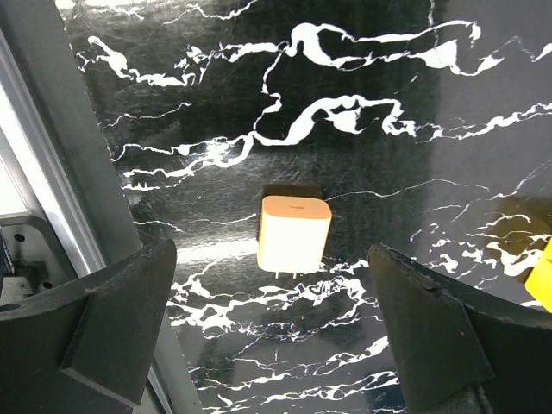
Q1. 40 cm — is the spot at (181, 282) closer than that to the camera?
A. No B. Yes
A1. B. Yes

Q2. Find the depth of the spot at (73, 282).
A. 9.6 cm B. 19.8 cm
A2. A. 9.6 cm

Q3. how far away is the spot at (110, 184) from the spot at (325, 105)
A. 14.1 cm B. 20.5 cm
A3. A. 14.1 cm

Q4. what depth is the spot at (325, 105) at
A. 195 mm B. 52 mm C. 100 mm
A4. A. 195 mm

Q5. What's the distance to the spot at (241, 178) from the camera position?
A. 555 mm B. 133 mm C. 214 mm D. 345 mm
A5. C. 214 mm

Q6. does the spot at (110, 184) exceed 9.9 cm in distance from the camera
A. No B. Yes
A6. B. Yes

